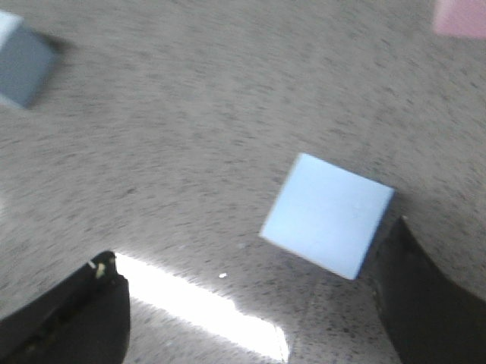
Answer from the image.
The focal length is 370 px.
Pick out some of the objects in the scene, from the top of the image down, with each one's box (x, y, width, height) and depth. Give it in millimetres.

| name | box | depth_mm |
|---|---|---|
| pink cube | [434, 0, 52, 38] | 287 |
| light blue cube | [0, 11, 56, 97] | 331 |
| light blue cube | [260, 154, 134, 125] | 228 |

